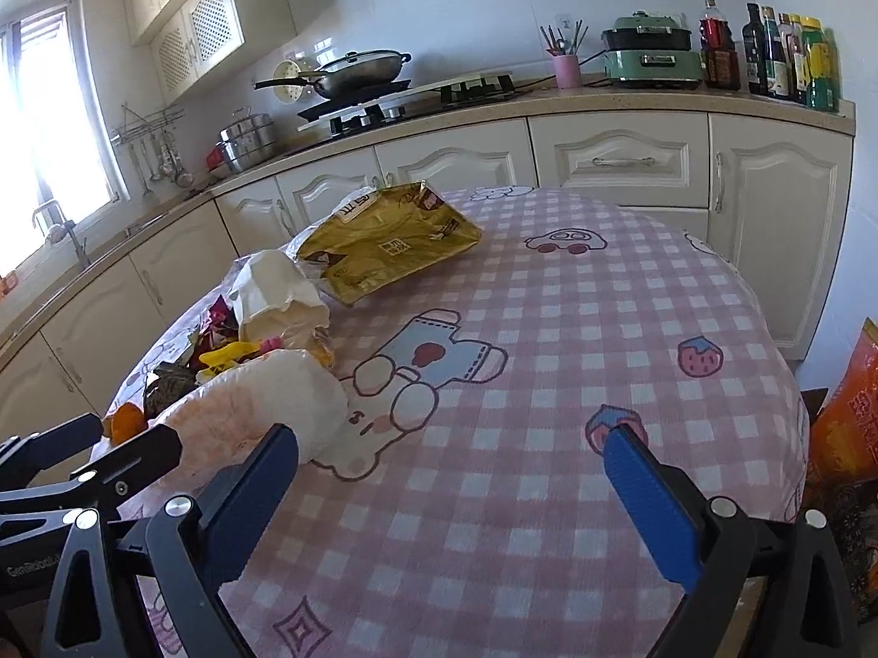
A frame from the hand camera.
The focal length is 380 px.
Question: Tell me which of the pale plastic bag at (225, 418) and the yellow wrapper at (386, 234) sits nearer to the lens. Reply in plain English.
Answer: In this photo, of the pale plastic bag at (225, 418) and the yellow wrapper at (386, 234), the one closer to the camera is the pale plastic bag.

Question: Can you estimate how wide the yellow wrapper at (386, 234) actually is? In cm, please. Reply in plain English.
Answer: Width-wise, the yellow wrapper at (386, 234) comes in at 13.0 cm.

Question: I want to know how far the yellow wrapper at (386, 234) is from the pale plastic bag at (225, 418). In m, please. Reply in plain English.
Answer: The distance from the yellow wrapper at (386, 234) to the pale plastic bag at (225, 418) is 0.199 m.

